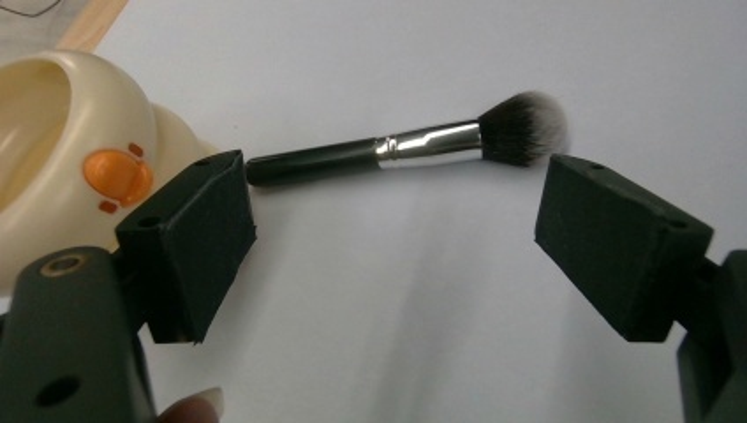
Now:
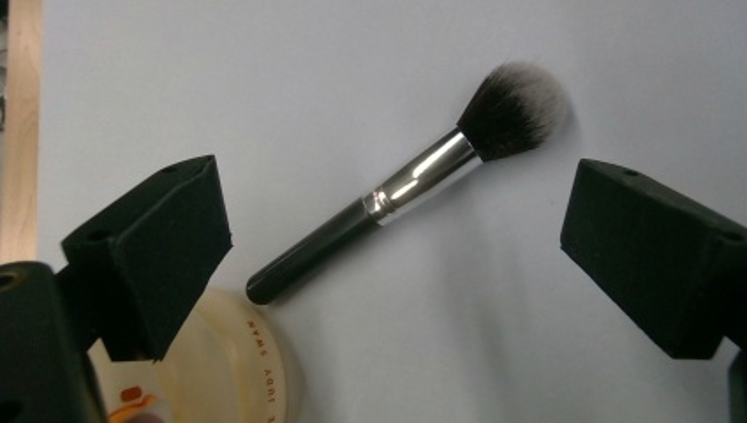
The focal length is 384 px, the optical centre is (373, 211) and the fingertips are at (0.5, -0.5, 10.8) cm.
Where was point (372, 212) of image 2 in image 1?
[378, 152]
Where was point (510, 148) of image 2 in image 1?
[507, 152]
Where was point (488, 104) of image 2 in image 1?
[508, 110]
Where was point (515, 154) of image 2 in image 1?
[509, 164]
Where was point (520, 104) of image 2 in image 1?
[531, 119]
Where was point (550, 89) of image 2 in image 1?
[558, 120]
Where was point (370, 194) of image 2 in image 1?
[384, 138]
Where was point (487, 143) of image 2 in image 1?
[493, 138]
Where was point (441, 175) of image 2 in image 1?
[445, 150]
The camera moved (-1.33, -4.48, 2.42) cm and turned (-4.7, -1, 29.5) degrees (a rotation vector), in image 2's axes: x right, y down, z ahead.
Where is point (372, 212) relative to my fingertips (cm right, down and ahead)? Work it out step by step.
Same point in image 1: (378, 152)
Lens distortion: small
Corrected for the turn = (378, 152) rotated by (4.7, 1, -29.5) degrees = (346, 124)
Disparity in y = 124 - 212 = -88 px
Pixels from centre = 124 - 211 = -87 px
Depth = (focal length × move down - pixels from centre × move ahead) / disparity = (384 × (-4.48) - (-87) × 2.42) / (-88) = (-1720.32 - (-210.54)) / (-88) = -1509.78 / (-88) = 17.2 cm
Right of the camera = (x - centre x) × depth / focal length = (372 - 373) × 17.2 / 384 = 0.0 cm
Down from the camera = (y - centre y) × depth / focal length = (212 - 211) × 17.2 / 384 = 0.0 cm
Offset = (right, down, depth) - fingertips = (0.0, 0.0, 17.2) - (0.5, -0.5, 10.8) = (-0.5, 0.5, 6.4) cm
Between the fingers? no
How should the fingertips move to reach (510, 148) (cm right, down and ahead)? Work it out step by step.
Same point in image 1: (507, 152)
Lens distortion: small
Corrected for the turn = (507, 152) rotated by (4.7, 1, -29.5) degrees = (461, 58)
Disparity in y = 58 - 148 = -90 px
Pixels from centre = 58 - 211 = -153 px
Depth = (focal length × move down - pixels from centre × move ahead) / disparity = (384 × (-4.48) - (-153) × 2.42) / (-90) = (-1720.32 - (-370.26)) / (-90) = -1350.06 / (-90) = 15.0 cm
Right of the camera = (x - centre x) × depth / focal length = (510 - 373) × 15.0 / 384 = 5.4 cm
Down from the camera = (y - centre y) × depth / focal length = (148 - 211) × 15.0 / 384 = -2.5 cm
Offset = (right, down, depth) - fingertips = (5.4, -2.5, 15.0) - (0.5, -0.5, 10.8) = (4.9, -2.0, 4.2) cm
Between the fingers? no
